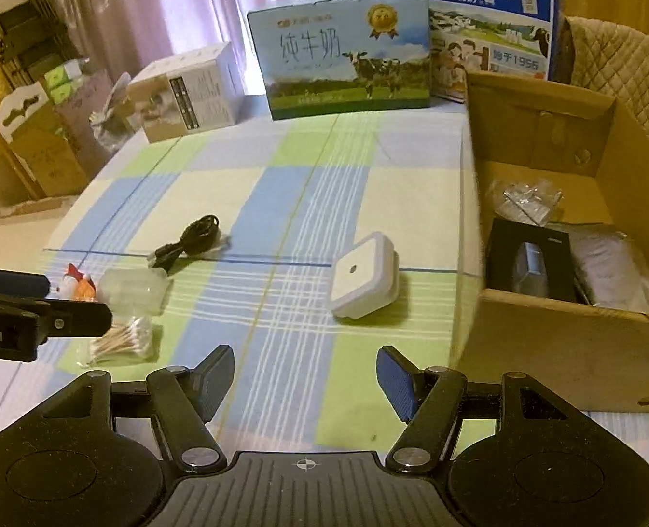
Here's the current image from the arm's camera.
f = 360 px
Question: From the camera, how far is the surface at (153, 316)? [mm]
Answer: It's roughly 340 millimeters from the lens.

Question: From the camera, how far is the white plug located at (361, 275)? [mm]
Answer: It's roughly 285 millimeters from the lens.

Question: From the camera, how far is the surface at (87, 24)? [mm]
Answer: It's roughly 1229 millimeters from the lens.

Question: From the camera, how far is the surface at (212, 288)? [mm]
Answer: It's roughly 357 millimeters from the lens.

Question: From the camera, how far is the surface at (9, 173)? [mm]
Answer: It's roughly 1054 millimeters from the lens.

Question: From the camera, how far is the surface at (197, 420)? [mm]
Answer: It's roughly 68 millimeters from the lens.

